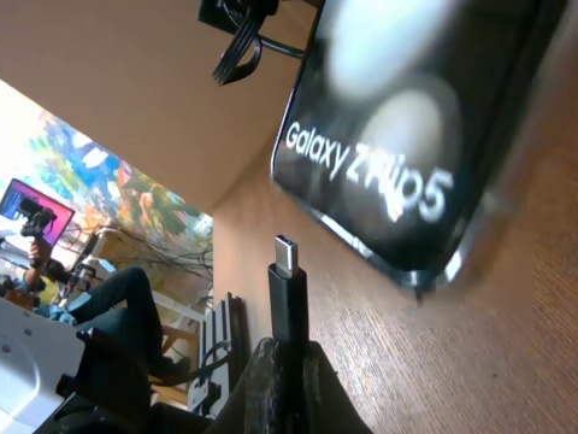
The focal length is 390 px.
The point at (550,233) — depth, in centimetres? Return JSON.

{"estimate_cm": 23.0}

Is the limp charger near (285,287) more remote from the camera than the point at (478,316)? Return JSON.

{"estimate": false}

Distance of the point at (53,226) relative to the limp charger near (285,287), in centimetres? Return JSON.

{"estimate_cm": 229.7}

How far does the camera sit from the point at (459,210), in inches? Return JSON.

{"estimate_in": 2.0}

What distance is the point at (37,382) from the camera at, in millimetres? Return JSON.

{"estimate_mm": 233}

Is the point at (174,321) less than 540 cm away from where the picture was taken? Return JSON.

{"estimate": true}

